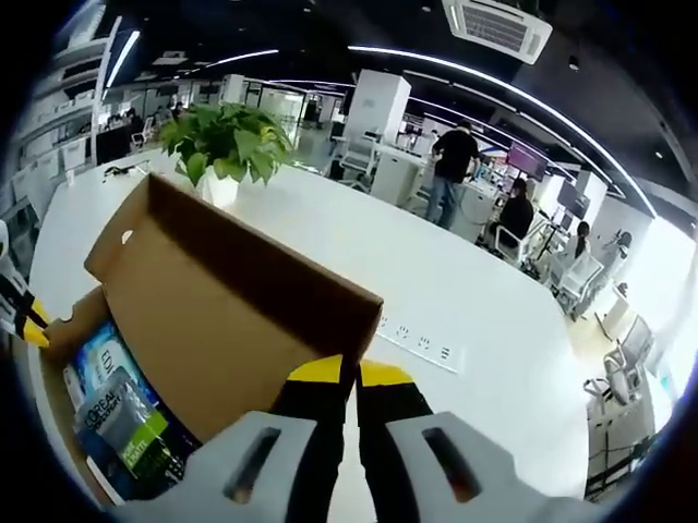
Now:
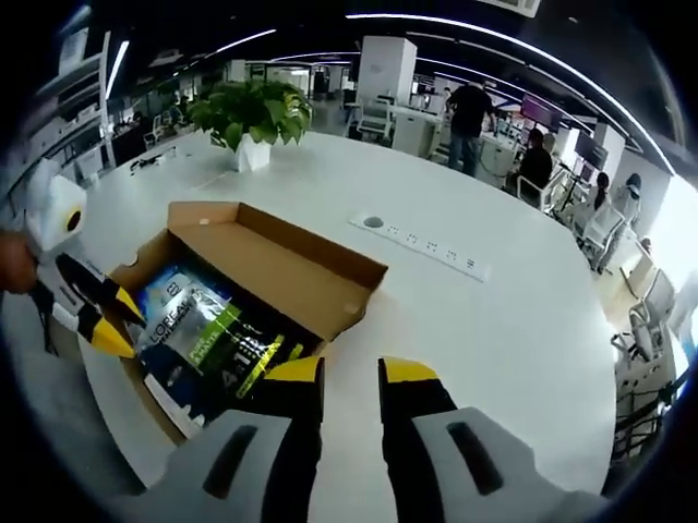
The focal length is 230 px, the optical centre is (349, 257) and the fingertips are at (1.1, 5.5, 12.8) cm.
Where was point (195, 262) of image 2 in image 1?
[120, 336]
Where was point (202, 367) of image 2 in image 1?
[135, 471]
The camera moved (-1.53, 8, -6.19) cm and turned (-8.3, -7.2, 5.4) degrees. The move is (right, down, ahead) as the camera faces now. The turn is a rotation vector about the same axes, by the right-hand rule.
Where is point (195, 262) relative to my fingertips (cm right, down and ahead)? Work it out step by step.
Match in image 1: (120, 336)
Lens distortion: too large to triangulate
Depth by eye ≈ 26.4 cm
Right of the camera ≈ -21.0 cm
Down from the camera ≈ 0.6 cm
Offset = (right, down, depth) - fingertips = (-21.0, 0.6, 26.4) - (1.1, 5.5, 12.8) = (-22.1, -4.9, 13.6) cm
If I closed now, would that point be between the fingertips? no
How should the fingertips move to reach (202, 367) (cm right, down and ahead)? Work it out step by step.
Match in image 1: (135, 471)
Lens distortion: too large to triangulate
Depth by eye ≈ 15.7 cm
Right of the camera ≈ -13.1 cm
Down from the camera ≈ 9.9 cm
Offset = (right, down, depth) - fingertips = (-13.1, 9.9, 15.7) - (1.1, 5.5, 12.8) = (-14.2, 4.4, 2.9) cm
If I closed now, would that point be between the fingertips? no
